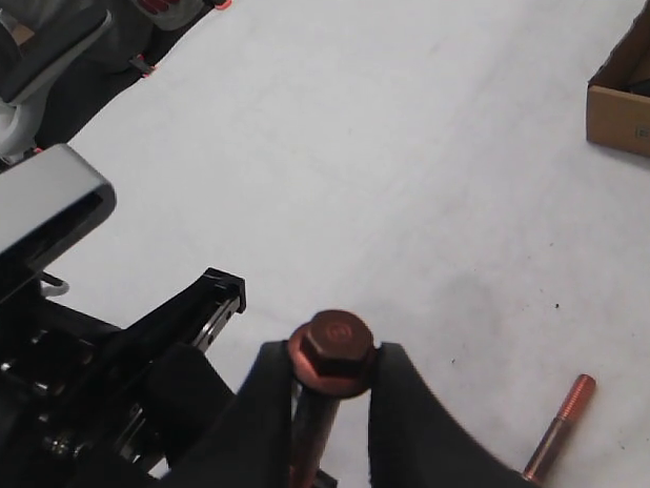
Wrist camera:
Q: the depth at the point at (x=300, y=226)?
A: I'd say 396 mm.
Q: how far away is the point at (x=35, y=244) from the camera in this shot
A: 129 mm, roughly.
Q: how much deeper in the frame is the point at (x=596, y=245) than the point at (x=435, y=459)
A: 236 mm more distance.
Q: Would you say the point at (x=444, y=61) lies more than 540 mm from where the camera is? Answer yes or no.
A: no
Q: please estimate depth for the point at (x=633, y=452)
A: That's 258 mm.
